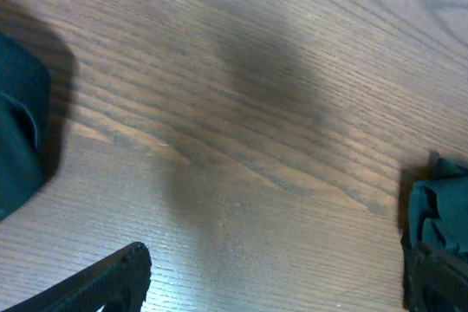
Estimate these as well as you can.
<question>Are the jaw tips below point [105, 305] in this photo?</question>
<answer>no</answer>
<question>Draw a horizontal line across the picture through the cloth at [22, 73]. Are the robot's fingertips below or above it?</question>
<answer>below</answer>
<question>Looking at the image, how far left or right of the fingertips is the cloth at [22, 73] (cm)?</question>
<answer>left 14.5</answer>
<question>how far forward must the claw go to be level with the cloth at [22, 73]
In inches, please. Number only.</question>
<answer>3.7</answer>
